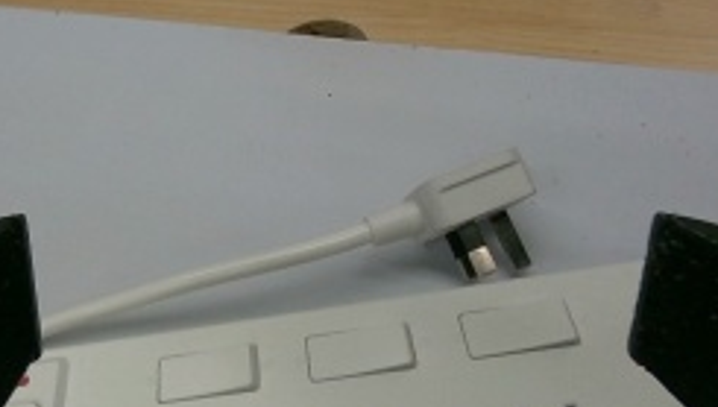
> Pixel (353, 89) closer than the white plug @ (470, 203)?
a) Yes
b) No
b) No
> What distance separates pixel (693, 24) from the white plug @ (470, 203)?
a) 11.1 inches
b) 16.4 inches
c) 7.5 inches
c) 7.5 inches
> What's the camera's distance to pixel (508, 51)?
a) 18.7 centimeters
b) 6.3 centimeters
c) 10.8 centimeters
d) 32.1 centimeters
d) 32.1 centimeters
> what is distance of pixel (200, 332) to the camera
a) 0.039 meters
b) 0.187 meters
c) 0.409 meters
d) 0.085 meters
b) 0.187 meters
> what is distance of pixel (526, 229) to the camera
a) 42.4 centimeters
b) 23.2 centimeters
b) 23.2 centimeters
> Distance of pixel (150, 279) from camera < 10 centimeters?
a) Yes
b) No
b) No
